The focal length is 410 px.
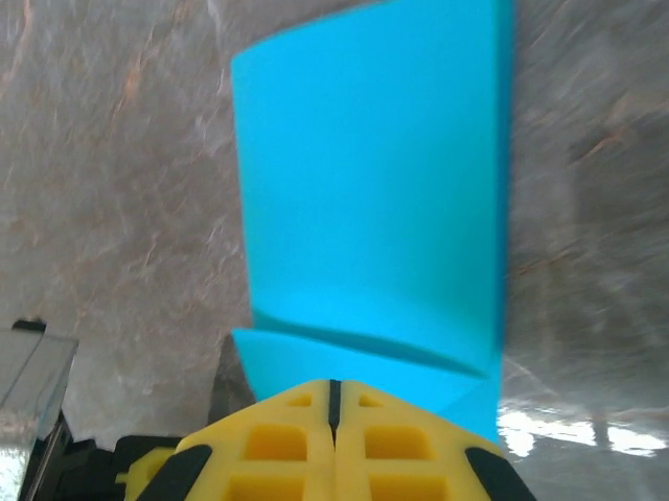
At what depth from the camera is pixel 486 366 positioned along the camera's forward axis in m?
0.11

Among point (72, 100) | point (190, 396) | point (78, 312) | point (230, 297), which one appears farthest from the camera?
point (78, 312)

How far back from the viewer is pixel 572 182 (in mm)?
97

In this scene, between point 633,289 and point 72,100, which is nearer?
point 633,289

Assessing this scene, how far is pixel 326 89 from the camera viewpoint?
123 mm

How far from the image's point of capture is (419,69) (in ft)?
0.34

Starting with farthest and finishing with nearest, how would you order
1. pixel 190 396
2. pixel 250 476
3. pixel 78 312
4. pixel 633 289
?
pixel 78 312
pixel 190 396
pixel 633 289
pixel 250 476

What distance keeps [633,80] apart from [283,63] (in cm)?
9.8

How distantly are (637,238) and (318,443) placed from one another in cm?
8.3

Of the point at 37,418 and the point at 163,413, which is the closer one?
the point at 37,418

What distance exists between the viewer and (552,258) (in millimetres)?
102

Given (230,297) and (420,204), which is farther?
(230,297)

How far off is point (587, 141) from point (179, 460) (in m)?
0.10

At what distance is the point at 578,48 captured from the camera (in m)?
0.09

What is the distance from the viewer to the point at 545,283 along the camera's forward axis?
0.10 metres

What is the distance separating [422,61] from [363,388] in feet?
0.27

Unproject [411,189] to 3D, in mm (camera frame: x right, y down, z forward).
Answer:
(19, -15, 109)

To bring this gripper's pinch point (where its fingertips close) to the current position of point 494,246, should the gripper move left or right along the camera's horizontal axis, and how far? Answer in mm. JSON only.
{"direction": "right", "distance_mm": 41}

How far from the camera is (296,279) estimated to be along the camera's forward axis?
141 mm

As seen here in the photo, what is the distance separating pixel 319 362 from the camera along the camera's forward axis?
0.435 feet

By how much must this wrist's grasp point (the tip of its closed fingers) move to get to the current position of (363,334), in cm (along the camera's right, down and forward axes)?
(0.7, -0.9, 2.8)

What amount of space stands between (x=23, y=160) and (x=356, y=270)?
268 mm

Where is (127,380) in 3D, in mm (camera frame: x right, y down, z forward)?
(-122, 77, 233)

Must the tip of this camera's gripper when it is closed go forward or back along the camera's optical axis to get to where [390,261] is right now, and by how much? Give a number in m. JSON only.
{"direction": "forward", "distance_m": 0.021}

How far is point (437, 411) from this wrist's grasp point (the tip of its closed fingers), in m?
0.04

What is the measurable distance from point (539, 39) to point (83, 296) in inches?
10.56

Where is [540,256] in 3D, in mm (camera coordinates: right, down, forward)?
(51, 2, 103)
